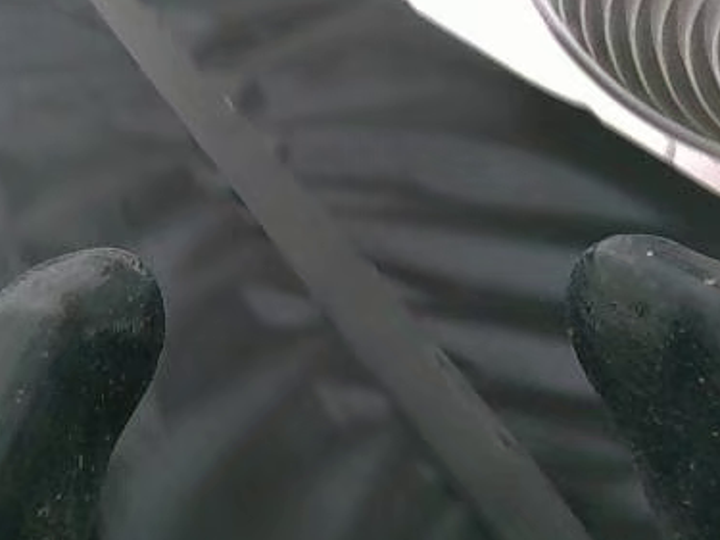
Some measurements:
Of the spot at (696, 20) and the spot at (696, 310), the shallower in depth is the spot at (696, 310).
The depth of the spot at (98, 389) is 78 millimetres.
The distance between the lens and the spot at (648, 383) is 85 millimetres.
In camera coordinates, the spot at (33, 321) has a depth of 70 millimetres.
